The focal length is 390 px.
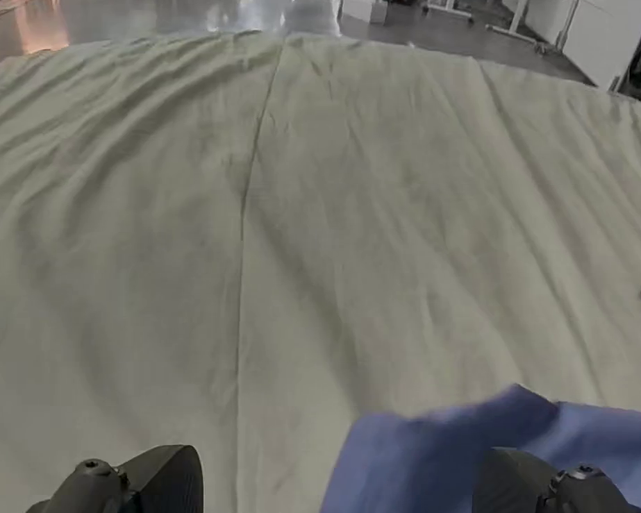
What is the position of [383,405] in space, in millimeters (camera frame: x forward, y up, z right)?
(184, -73, 31)

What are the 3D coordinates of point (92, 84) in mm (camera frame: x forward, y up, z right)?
(425, 222, -292)

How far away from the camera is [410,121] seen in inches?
15.41

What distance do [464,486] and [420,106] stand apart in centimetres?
39.1

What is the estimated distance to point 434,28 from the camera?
8.493ft

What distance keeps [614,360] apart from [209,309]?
25.9 centimetres

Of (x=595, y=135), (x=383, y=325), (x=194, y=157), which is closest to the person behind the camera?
(x=383, y=325)

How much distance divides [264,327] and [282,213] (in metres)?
0.093

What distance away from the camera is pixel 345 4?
2.500m

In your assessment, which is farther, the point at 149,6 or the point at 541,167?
the point at 149,6

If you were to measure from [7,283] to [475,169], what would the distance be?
386 millimetres

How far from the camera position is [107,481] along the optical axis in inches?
2.45

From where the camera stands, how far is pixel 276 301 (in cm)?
22.2

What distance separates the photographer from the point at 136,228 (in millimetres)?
254

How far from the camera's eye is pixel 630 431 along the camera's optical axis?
14.5cm

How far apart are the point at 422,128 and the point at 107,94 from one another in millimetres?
361

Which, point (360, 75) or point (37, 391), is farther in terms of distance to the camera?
point (360, 75)

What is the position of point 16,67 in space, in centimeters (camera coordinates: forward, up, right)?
(49.5, 32.4, -51.7)

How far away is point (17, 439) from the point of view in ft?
0.485

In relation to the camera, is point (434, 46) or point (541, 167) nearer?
point (541, 167)

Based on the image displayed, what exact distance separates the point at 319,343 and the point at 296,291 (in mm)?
36

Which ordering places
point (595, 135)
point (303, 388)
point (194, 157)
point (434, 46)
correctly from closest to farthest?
point (303, 388) < point (194, 157) < point (595, 135) < point (434, 46)

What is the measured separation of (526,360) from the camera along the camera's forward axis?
0.677ft
